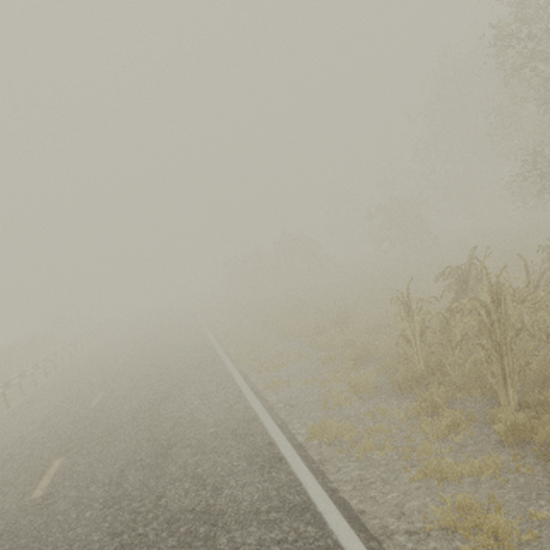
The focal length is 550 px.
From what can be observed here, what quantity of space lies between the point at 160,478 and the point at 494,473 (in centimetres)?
397

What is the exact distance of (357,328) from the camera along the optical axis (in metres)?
14.5

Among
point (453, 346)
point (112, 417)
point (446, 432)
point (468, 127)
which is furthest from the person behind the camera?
point (468, 127)

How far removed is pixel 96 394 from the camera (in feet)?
47.0

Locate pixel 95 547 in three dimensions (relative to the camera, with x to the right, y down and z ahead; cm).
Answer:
(-188, 284, 516)

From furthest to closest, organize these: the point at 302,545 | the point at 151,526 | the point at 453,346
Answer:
the point at 453,346 → the point at 151,526 → the point at 302,545

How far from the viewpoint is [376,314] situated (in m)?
14.3

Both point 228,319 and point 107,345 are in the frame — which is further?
point 107,345

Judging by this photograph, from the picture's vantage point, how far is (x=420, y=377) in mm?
8979

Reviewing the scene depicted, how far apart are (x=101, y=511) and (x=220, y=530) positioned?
6.22ft

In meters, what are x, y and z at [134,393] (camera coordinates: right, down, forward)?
(-3.55, 2.97, 13.20)

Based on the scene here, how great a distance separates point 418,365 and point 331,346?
488cm

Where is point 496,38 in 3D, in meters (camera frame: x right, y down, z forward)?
(5.12, -5.42, 15.30)

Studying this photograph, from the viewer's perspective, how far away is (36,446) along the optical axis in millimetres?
10202

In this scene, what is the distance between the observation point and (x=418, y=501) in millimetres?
5277

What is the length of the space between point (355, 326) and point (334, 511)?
841cm

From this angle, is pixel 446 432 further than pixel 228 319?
No

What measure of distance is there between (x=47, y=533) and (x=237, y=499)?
233 centimetres

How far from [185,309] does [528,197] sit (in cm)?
2513

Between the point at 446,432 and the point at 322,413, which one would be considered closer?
the point at 446,432
